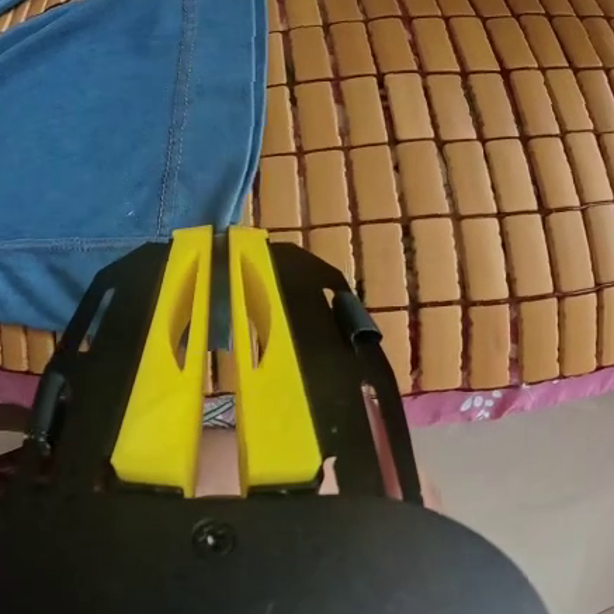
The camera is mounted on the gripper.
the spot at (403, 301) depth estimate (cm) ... 18.5
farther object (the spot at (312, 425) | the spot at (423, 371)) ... spot at (423, 371)
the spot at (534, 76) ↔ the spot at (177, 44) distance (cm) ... 21.1
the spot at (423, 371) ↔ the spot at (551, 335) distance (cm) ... 6.7
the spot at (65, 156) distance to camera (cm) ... 19.4
